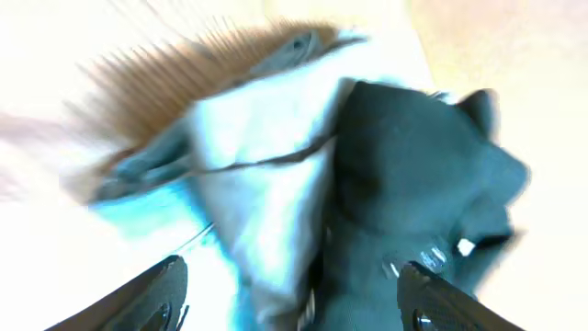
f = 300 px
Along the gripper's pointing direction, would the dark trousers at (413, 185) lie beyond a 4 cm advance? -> Yes
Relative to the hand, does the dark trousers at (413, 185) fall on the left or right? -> right
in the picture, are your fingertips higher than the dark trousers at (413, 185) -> No
